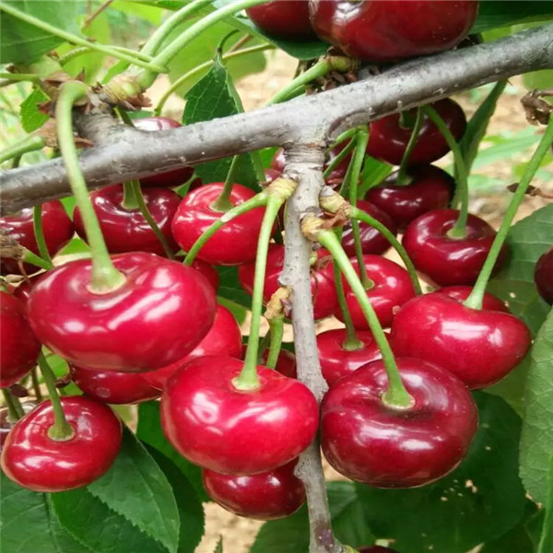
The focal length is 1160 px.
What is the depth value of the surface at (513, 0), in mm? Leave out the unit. 217
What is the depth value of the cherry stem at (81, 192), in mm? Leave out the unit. 161
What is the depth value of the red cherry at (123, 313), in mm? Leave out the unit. 160
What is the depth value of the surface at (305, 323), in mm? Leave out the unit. 177
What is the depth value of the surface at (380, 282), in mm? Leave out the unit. 216
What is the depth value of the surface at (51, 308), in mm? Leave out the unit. 162
